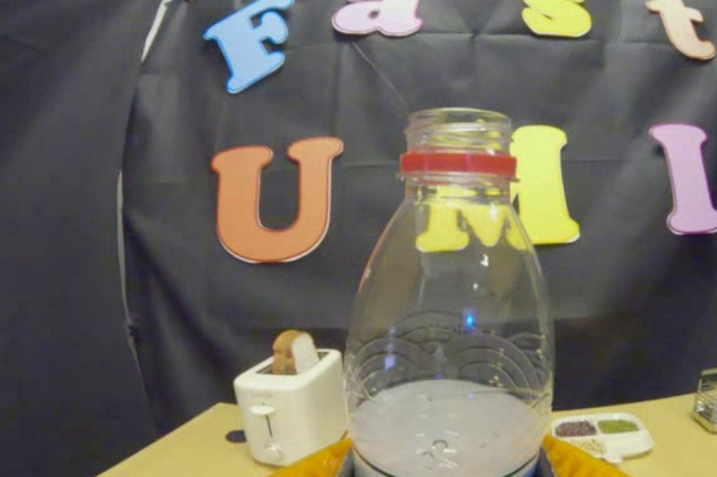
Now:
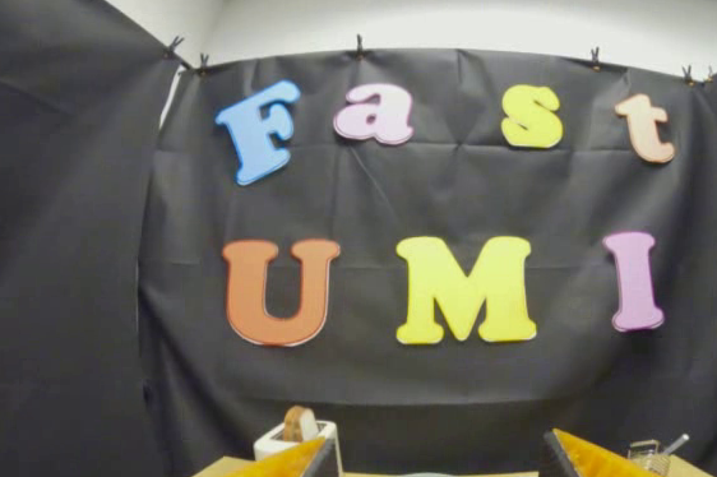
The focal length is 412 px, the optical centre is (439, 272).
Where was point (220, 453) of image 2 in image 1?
[213, 398]
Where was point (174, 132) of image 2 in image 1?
[159, 55]
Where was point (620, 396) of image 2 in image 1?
[680, 313]
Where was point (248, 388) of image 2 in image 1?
[242, 316]
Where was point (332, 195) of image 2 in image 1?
[333, 91]
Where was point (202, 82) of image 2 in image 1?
[189, 7]
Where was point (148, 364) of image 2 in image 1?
[132, 300]
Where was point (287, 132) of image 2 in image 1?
[281, 36]
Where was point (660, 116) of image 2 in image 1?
[695, 16]
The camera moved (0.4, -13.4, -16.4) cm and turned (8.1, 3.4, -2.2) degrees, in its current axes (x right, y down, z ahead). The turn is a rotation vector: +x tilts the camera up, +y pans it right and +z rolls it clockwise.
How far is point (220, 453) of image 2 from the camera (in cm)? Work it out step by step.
Same point in image 1: (213, 398)
Lens distortion: too large to triangulate
Depth by eye ≈ 90.7 cm
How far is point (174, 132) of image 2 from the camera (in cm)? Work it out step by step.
Same point in image 1: (159, 55)
Lens distortion: too large to triangulate
Depth by eye ≈ 100.4 cm
